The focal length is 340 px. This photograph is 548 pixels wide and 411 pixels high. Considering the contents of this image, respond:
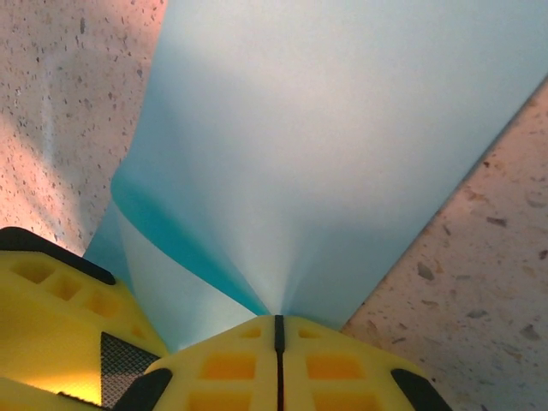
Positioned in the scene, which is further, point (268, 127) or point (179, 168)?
point (179, 168)

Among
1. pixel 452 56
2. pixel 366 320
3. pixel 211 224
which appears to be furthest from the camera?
pixel 211 224

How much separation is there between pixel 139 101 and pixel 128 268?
0.068 metres

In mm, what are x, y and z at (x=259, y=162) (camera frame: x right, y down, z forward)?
(-4, -13, 92)

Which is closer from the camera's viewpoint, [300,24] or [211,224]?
[300,24]

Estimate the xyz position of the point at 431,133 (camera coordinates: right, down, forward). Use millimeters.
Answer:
(32, -15, 67)

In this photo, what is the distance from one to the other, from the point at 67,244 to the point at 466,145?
178 mm

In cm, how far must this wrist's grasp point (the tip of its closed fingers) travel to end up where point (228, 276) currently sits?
2.6

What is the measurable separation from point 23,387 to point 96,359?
0.029 metres

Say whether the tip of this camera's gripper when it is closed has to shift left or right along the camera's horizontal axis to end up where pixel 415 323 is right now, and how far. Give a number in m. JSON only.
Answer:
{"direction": "right", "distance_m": 0.031}

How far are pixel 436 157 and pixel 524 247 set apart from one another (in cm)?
2.3

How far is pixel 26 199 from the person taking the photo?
7.29 inches

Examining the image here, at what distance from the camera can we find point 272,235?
95 millimetres

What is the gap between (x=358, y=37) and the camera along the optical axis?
0.235 ft

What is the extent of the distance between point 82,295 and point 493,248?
11.2 centimetres

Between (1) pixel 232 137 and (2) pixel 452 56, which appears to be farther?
(1) pixel 232 137

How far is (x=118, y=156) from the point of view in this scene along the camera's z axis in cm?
12.9

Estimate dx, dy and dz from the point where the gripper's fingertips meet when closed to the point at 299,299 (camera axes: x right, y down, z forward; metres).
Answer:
(0.005, -0.009, 0.001)

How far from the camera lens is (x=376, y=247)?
0.078 m

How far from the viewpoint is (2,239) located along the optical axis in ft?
0.346

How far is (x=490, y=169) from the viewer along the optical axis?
0.063 meters

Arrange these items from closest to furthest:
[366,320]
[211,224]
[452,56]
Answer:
[452,56]
[366,320]
[211,224]

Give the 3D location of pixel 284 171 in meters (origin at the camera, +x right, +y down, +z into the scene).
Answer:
(0.002, -0.010, 0.088)

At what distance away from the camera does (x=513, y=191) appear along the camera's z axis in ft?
0.202

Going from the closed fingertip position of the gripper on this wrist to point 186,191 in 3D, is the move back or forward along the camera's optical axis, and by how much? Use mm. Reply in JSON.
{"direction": "forward", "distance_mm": 19}

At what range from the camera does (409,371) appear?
61mm

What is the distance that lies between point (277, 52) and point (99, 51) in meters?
0.080
